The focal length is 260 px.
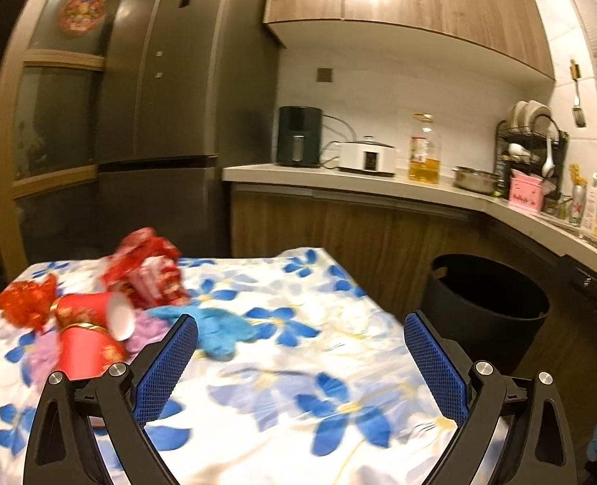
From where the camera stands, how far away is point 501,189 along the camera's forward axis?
1.04m

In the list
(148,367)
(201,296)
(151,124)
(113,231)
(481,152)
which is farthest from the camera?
(481,152)

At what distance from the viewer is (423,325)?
90mm

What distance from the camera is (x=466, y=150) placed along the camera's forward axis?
1176mm

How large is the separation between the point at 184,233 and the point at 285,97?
965 mm

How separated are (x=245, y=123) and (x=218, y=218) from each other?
455 mm

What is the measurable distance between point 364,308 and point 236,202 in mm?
736

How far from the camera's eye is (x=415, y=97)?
1156mm

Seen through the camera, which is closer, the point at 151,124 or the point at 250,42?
the point at 151,124

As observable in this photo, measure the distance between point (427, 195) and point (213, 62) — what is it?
2.871 ft

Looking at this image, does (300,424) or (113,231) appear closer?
(300,424)

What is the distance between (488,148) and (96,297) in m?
1.73

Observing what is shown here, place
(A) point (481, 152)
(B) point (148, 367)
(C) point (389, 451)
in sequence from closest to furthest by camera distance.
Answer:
(B) point (148, 367)
(C) point (389, 451)
(A) point (481, 152)

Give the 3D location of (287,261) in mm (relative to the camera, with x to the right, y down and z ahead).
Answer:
(-24, 41, 564)

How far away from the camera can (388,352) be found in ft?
0.91

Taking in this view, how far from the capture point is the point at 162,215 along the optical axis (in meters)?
0.92

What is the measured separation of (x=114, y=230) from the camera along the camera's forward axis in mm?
1033

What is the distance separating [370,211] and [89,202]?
4.522 feet

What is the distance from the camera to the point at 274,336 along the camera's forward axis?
0.29 metres

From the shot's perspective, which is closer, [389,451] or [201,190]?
[389,451]

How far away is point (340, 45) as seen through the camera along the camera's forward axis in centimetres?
111.2

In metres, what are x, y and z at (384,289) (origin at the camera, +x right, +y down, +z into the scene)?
(0.333, 0.182, 0.952)

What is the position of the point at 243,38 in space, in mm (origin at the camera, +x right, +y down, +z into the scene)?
(-233, -860, 810)
